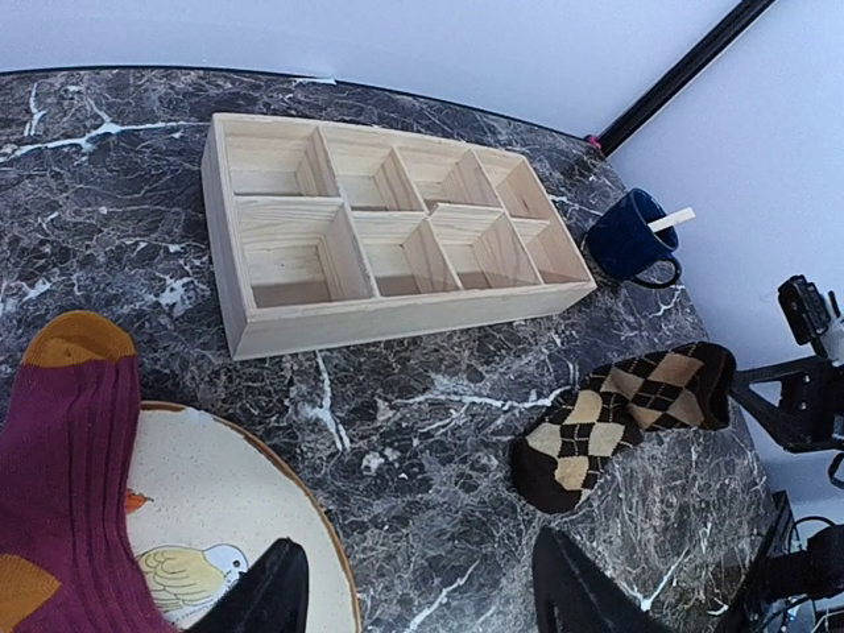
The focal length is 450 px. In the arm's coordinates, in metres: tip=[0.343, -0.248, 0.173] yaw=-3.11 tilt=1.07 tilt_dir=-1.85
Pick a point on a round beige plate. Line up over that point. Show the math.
Round beige plate: at (212, 495)
Where the gripper would land: (270, 562)
Gap right in the image ≈ -0.035 m
Gap up in the image ≈ 0.030 m
Image right, in the arm's axes = (cos(yaw), sin(yaw)) = (cos(-3.11), sin(-3.11)) = (-1.000, -0.032)
Image up, in the arm's axes = (-sin(yaw), cos(yaw)) = (0.032, -1.000)
Move = gap right * image right + gap up * image up = -0.035 * (-1.000, -0.032) + 0.030 * (0.032, -1.000) = (0.036, -0.029) m
New position = tip + move = (0.343, -0.248) + (0.036, -0.029) = (0.379, -0.277) m
Length of the move = sqrt(0.036^2 + (-0.029)^2) = 0.046 m
Lined up to begin with (within 0.02 m)? 0.046 >= 0.02, so no
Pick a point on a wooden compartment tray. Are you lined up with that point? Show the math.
Wooden compartment tray: at (435, 236)
Where the gripper would land: (270, 562)
Gap right in the image ≈ 0.082 m
Gap up in the image ≈ 0.224 m
Image right, in the arm's axes = (cos(yaw), sin(yaw)) = (cos(-3.11), sin(-3.11)) = (-1.000, -0.032)
Image up, in the arm's axes = (-sin(yaw), cos(yaw)) = (0.032, -1.000)
Move = gap right * image right + gap up * image up = 0.082 * (-1.000, -0.032) + 0.224 * (0.032, -1.000) = (-0.075, -0.227) m
New position = tip + move = (0.343, -0.248) + (-0.075, -0.227) = (0.268, -0.475) m
Length of the move = sqrt((-0.075)^2 + (-0.227)^2) = 0.239 m
Lined up (within 0.02 m)? 0.239 >= 0.02, so no
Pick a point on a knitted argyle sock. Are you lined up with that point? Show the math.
Knitted argyle sock: at (678, 388)
Where the gripper would land: (270, 562)
Gap right in the image ≈ 0.273 m
Gap up in the image ≈ 0.115 m
Image right, in the arm's axes = (cos(yaw), sin(yaw)) = (cos(-3.11), sin(-3.11)) = (-1.000, -0.032)
Image up, in the arm's axes = (-sin(yaw), cos(yaw)) = (0.032, -1.000)
Move = gap right * image right + gap up * image up = 0.273 * (-1.000, -0.032) + 0.115 * (0.032, -1.000) = (-0.269, -0.124) m
New position = tip + move = (0.343, -0.248) + (-0.269, -0.124) = (0.074, -0.372) m
Length of the move = sqrt((-0.269)^2 + (-0.124)^2) = 0.296 m
Lined up (within 0.02 m)? 0.296 >= 0.02, so no
